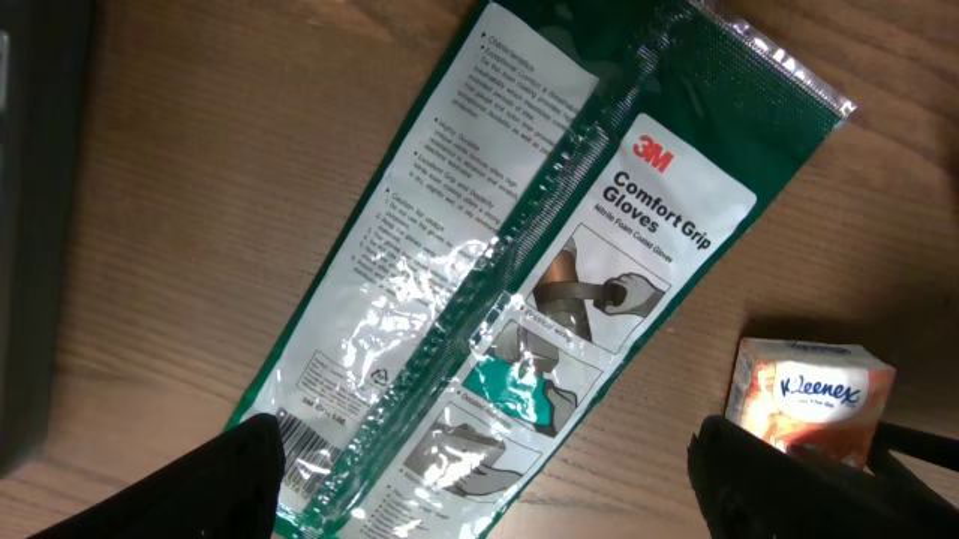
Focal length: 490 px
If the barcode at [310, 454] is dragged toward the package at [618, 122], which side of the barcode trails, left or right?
left
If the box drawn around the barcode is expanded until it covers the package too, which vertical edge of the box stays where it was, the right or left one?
left
